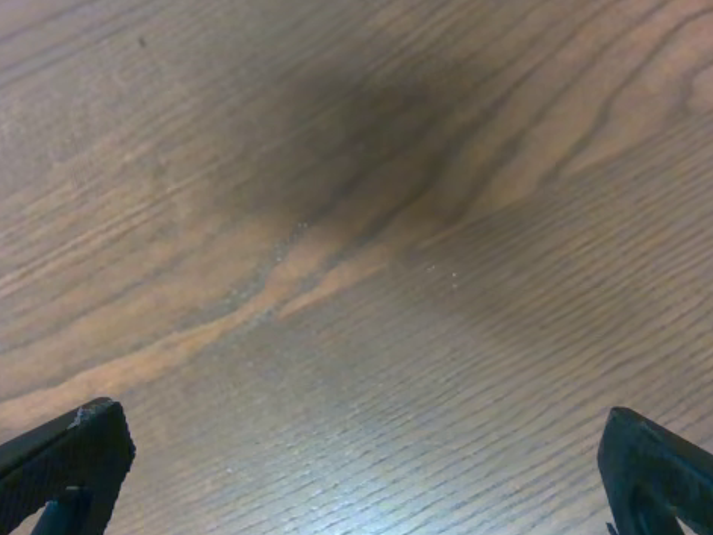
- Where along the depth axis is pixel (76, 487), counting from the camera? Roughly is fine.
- 0.08m
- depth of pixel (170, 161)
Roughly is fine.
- 0.26m
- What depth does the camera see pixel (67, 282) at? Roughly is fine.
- 0.26m
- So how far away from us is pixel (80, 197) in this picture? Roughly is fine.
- 0.27m
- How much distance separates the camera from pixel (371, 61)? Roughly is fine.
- 0.26m
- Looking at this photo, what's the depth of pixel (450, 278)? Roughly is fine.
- 0.23m
